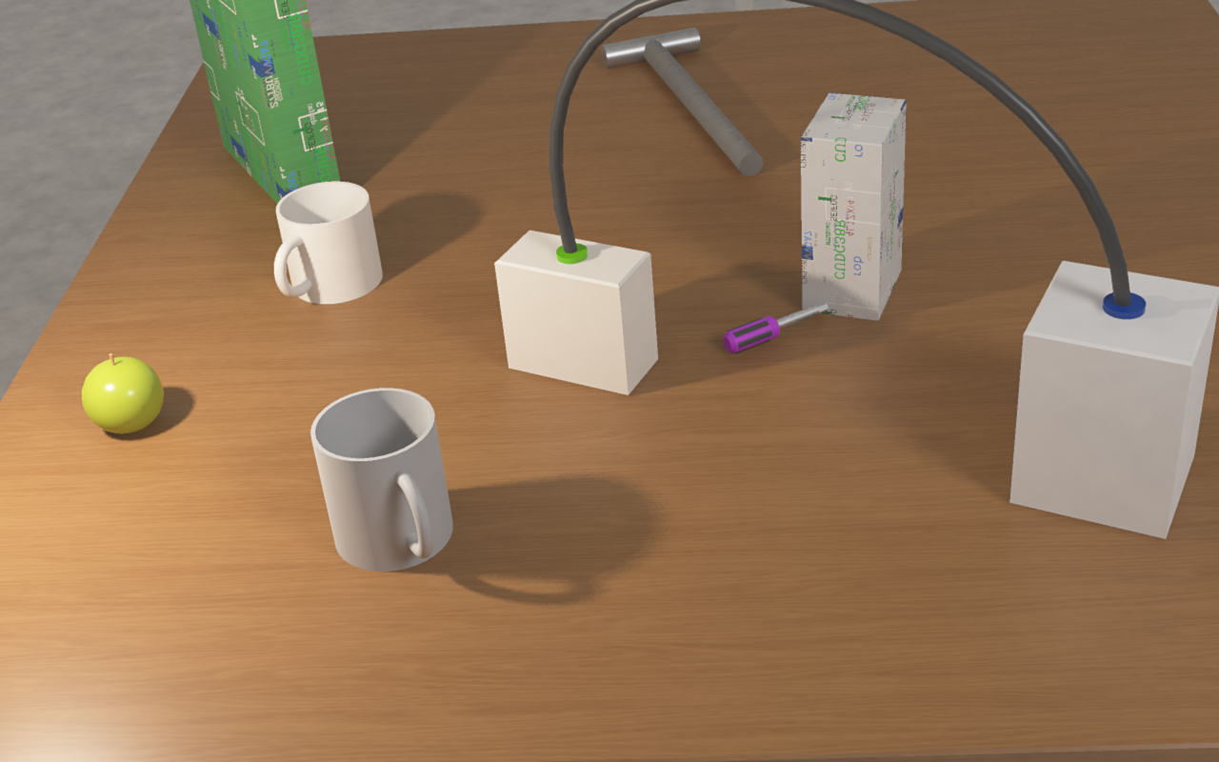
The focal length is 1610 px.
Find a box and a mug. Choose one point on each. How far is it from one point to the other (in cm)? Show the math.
Box: at (852, 204), depth ~ 129.3 cm
Mug: at (329, 247), depth ~ 140.7 cm
Offset across the image ~ 44.0 cm
Depth offset = 140.7 - 129.3 = 11.4 cm
Distance = sqrt(offset across the image**2 + depth offset**2) = sqrt(44.0**2 + 11.4**2) = 45.5 cm
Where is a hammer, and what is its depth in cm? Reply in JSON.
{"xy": [686, 89], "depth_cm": 170.2}
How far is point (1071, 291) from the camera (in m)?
1.091
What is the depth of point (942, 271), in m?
1.403
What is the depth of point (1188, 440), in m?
1.093
